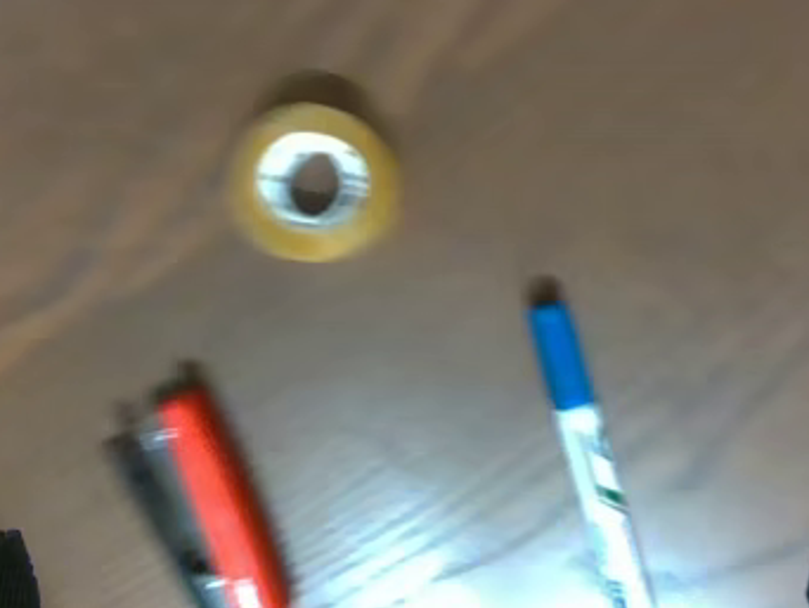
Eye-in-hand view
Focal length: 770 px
To reach the tape roll, which way would the red box cutter need to slide across the image, right or left?
right
Based on the image, is the tape roll less than 4 in across? True or false?
true
On screen, must the red box cutter move down or up to reach the tape roll?
up
